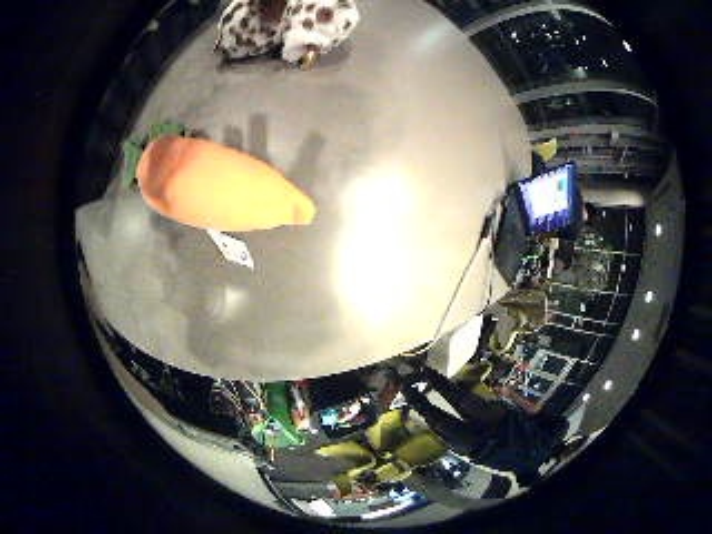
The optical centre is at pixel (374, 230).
Between point (377, 270) and point (292, 236), the distance is 0.107 m.
Depth-wise, of point (357, 285) and point (443, 328), the nearer is point (357, 285).
Relative to the camera, point (397, 145) sits at a depth of 0.209 m.
The straight-line distance between point (332, 239) and point (397, 145) is 0.144 m.
From the lens, point (292, 236) is about 0.149 m away.
Of point (332, 239) and point (377, 270), the one nearer the lens is point (332, 239).
Looking through the camera, point (279, 270) is about 0.143 m away.
The vector from point (279, 270) to point (443, 328) has a length of 0.331 m.
